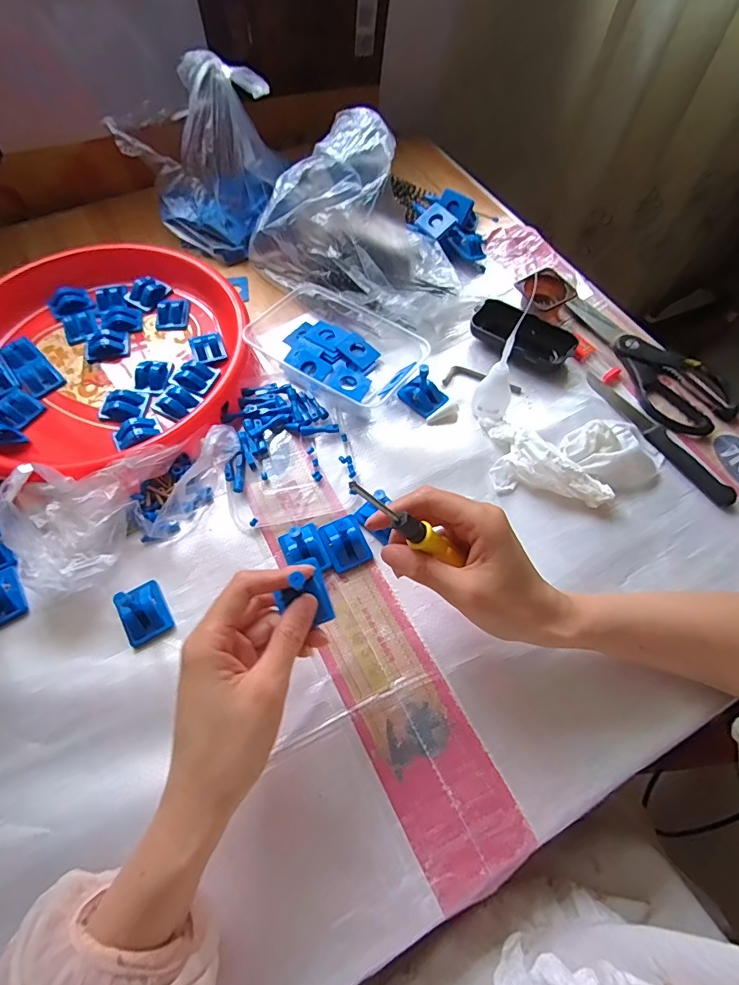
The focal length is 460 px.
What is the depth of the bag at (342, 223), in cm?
49.6
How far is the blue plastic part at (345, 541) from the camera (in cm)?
39.3
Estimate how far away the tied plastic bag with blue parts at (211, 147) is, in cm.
52.5
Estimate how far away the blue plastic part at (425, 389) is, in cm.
45.5
